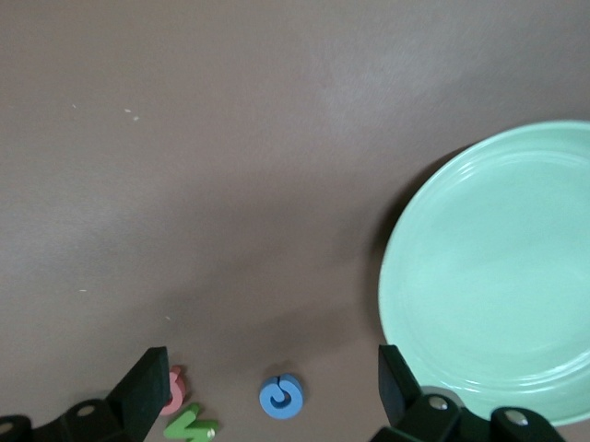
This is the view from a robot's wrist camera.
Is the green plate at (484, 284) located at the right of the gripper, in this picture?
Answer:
Yes
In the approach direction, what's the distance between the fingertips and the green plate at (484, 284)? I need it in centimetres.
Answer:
7.8 centimetres forward.
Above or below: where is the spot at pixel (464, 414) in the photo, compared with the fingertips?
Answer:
Below.
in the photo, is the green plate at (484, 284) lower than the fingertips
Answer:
No.
